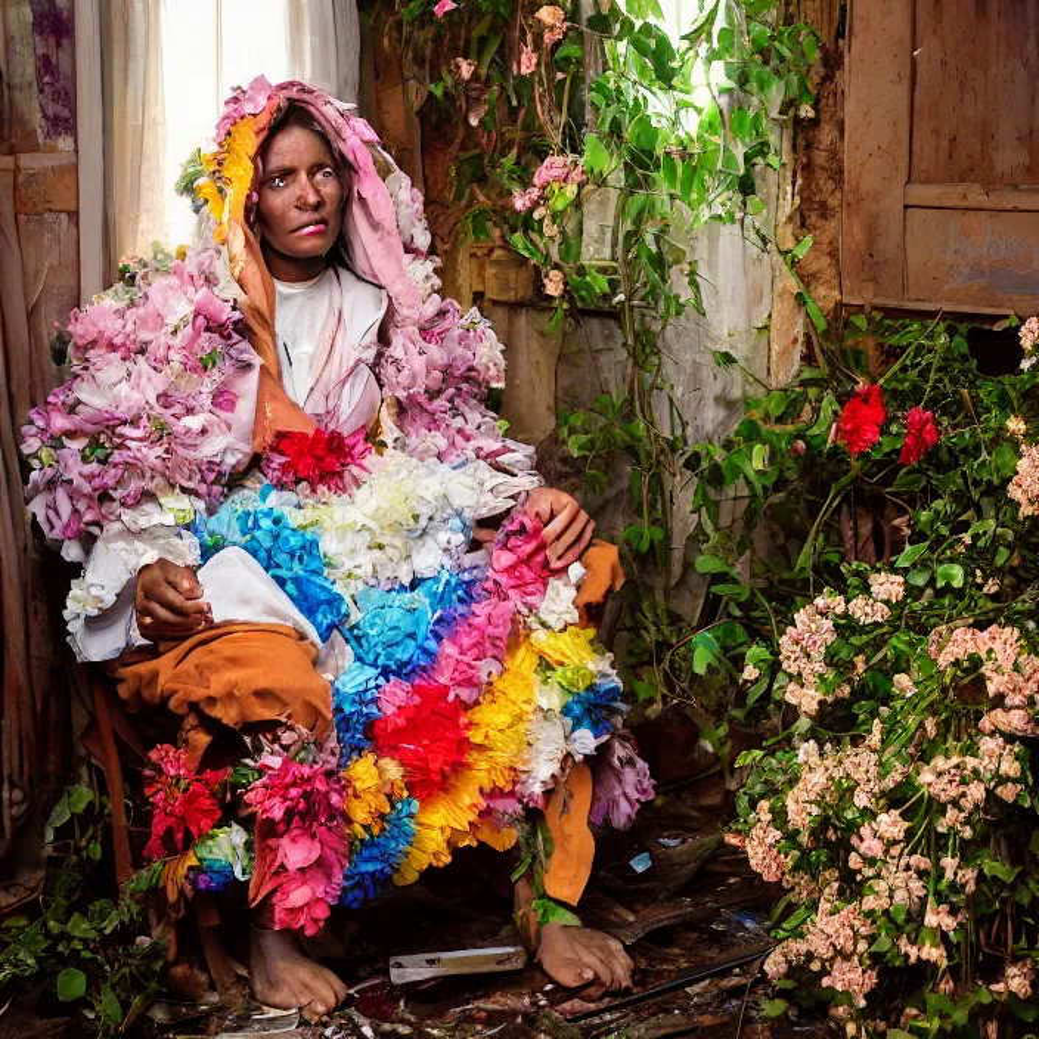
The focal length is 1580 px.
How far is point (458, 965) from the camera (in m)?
3.289
